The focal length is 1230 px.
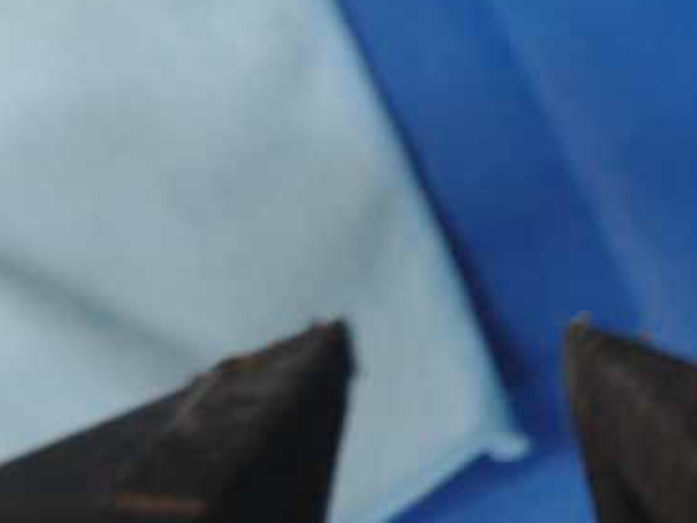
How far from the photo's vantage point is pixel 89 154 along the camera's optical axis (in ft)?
0.833

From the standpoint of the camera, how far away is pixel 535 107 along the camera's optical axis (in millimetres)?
255

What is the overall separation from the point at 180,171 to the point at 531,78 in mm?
75

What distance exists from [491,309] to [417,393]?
0.073 ft

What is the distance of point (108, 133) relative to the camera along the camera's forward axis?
0.255m

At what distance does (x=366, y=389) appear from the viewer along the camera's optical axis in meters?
0.238

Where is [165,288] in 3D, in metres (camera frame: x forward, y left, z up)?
(0.245, 0.036, -0.005)

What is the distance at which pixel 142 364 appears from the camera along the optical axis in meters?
0.241

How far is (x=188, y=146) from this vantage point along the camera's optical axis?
25.4cm

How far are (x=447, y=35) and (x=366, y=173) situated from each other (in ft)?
0.119

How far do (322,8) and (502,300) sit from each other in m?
0.074

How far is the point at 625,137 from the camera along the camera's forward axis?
0.825ft

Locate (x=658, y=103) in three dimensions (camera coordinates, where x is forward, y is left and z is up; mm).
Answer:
(254, -64, 33)

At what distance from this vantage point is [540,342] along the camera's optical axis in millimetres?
239

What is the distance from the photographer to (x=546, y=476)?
23.1cm

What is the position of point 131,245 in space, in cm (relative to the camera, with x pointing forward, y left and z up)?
(24.8, 4.3, 0.3)

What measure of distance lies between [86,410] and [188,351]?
0.022 metres
